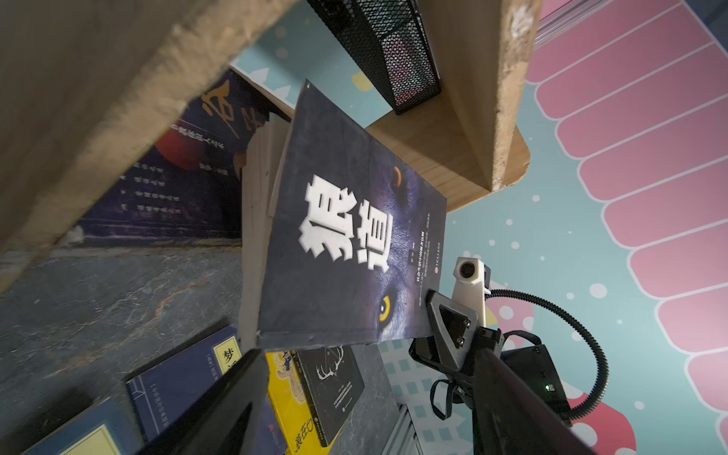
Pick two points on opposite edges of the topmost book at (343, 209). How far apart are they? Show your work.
Real span ≈ 13.6 cm
Opposite edges: (341, 344), (346, 115)
Span in pixels = √((346 − 341)² + (344 − 115)²) = 229 px
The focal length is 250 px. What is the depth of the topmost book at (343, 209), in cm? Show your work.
Depth = focal length × real span / span in pixels = 250 × 13.6 / 229 = 14.8 cm
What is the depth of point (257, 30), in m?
0.064
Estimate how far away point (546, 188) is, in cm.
62.5
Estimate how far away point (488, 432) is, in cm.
7.8
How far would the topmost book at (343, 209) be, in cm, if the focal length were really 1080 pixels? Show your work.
Depth = focal length × real span / span in pixels = 1080 × 13.6 / 229 = 64.1 cm
